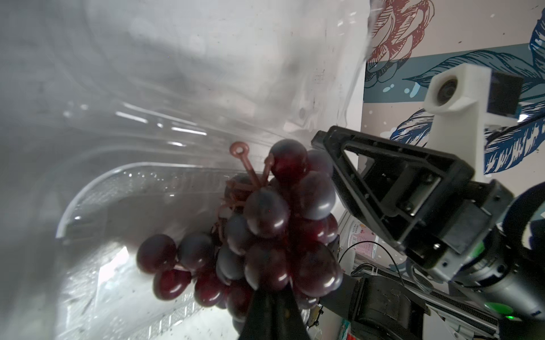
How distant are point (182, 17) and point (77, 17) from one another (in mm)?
44

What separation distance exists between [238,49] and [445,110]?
168mm

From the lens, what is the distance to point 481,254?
5.33 inches

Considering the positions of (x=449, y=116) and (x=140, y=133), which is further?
(x=449, y=116)

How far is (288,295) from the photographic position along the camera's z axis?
0.07 m

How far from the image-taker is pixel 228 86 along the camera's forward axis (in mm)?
132

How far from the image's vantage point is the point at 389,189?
145 millimetres

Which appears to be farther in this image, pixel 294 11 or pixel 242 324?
pixel 294 11

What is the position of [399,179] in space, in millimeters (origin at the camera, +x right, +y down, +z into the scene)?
(90, 9, 134)

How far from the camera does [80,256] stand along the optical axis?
0.09 m

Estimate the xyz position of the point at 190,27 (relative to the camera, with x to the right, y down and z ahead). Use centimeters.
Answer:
(-4.5, -7.1, 10.5)

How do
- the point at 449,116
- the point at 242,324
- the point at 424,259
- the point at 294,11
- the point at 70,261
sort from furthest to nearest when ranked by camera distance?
the point at 294,11
the point at 449,116
the point at 424,259
the point at 70,261
the point at 242,324

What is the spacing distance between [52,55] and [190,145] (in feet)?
0.20

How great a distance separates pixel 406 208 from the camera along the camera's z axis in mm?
124

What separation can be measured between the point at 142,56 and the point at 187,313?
0.506ft

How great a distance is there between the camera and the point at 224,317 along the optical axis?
0.17m

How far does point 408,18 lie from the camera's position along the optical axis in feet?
1.28
